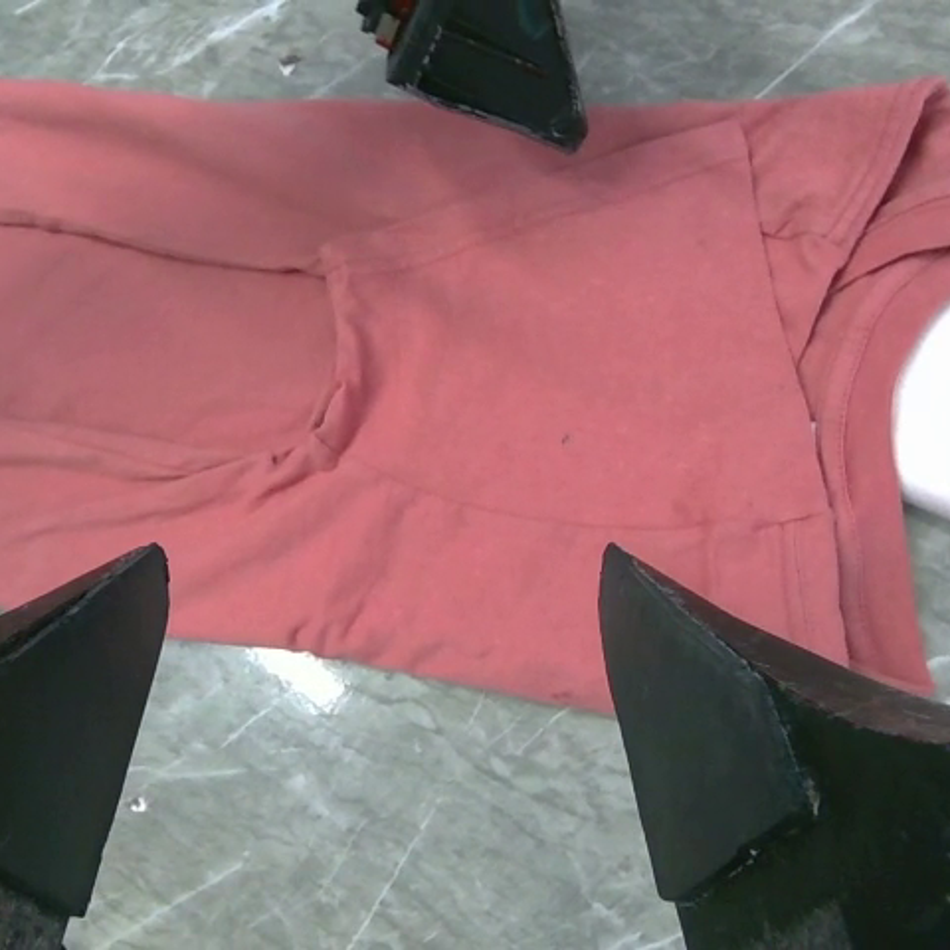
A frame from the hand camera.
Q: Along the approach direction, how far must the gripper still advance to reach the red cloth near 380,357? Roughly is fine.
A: 19 cm
